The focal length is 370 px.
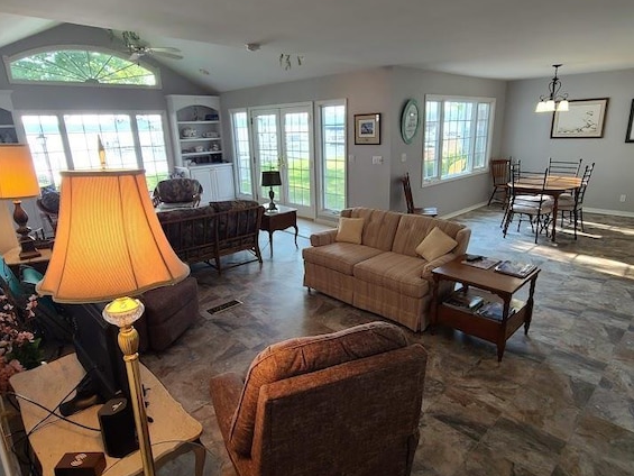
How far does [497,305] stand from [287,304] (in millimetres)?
1916

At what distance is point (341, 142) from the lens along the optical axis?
621 cm

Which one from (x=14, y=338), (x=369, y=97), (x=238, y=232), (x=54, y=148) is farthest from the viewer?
(x=54, y=148)

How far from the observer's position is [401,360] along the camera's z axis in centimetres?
131

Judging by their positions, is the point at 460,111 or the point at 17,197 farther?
the point at 460,111

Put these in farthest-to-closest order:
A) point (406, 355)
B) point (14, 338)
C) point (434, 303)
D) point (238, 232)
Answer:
point (238, 232) > point (434, 303) > point (14, 338) > point (406, 355)

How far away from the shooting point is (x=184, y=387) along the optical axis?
2.56 m

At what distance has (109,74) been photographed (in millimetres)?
7070

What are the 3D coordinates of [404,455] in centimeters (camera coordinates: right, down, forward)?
(36, 90, 153)

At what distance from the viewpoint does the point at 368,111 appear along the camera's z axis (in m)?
5.65

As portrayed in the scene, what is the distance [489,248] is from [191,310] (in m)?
4.06

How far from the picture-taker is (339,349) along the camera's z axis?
1305mm

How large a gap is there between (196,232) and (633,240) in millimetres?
6046

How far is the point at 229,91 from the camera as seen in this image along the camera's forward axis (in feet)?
26.9

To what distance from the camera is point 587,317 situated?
10.9 ft

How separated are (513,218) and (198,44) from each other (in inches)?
250

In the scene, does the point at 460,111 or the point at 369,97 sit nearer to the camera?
the point at 369,97

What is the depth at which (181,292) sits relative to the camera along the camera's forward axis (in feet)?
10.2

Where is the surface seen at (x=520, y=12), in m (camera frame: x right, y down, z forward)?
(1.56, -1.72, 2.82)

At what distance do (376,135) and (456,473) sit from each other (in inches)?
183

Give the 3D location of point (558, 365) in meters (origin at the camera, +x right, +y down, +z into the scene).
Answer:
(1.76, 0.93, 2.69)

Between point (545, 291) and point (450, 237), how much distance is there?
139 centimetres
